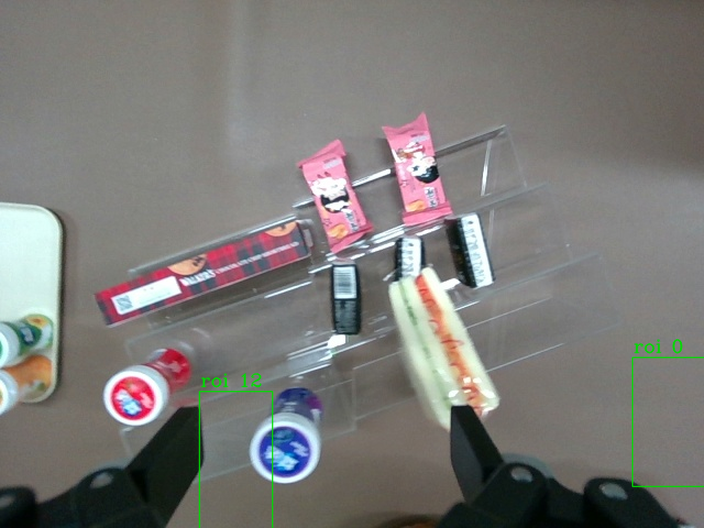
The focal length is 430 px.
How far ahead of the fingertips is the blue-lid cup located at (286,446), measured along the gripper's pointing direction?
17.7 centimetres

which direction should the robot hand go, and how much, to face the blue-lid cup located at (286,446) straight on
left 4.9 centimetres / down 11.9 centimetres

